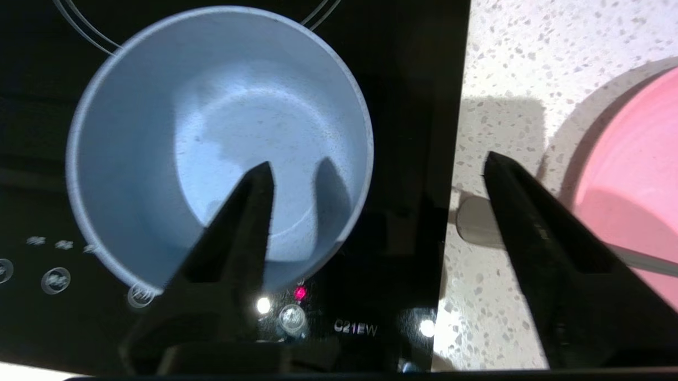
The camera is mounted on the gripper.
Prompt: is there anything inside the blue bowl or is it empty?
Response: it's empty

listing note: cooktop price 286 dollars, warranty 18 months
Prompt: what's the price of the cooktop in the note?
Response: 286 dollars

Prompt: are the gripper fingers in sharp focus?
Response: no, the dark fingers close to the camera look blurry.

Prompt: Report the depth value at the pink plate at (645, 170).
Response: roughly 7.1 in

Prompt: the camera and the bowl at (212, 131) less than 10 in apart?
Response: yes

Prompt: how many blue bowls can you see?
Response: just one

